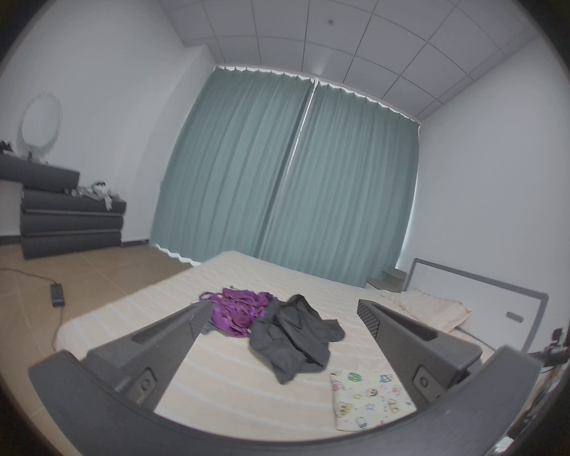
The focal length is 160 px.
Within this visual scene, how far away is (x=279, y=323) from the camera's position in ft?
1.604

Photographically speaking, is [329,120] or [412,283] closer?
[412,283]

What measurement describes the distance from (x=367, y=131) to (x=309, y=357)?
7.813 ft

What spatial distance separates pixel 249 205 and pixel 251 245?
1.492 ft

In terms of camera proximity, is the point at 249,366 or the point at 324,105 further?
the point at 324,105

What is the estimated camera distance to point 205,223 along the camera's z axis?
1808 mm

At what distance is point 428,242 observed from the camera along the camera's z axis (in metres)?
1.380

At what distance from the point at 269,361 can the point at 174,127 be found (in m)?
2.539

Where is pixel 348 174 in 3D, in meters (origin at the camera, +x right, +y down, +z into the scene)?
(0.764, -0.641, 1.778)

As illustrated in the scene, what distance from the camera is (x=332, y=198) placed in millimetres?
1793

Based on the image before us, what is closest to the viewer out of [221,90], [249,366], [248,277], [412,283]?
[249,366]

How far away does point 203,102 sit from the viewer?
1744 mm

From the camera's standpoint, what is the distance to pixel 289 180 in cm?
178.9

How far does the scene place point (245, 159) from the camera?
1.785 m

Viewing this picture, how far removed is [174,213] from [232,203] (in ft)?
2.656

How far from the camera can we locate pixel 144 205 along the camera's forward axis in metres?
1.588

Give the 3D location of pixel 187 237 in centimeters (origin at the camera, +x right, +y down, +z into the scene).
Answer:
(-122.9, 12.3, 181.2)

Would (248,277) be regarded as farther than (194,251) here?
No

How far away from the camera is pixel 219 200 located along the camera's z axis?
5.910 feet

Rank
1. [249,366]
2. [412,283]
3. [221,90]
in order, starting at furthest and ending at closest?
[221,90]
[412,283]
[249,366]

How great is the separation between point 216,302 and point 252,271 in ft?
2.088

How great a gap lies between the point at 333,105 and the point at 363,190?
1221 millimetres

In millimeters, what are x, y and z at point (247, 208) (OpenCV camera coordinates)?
(-437, -227, 1804)
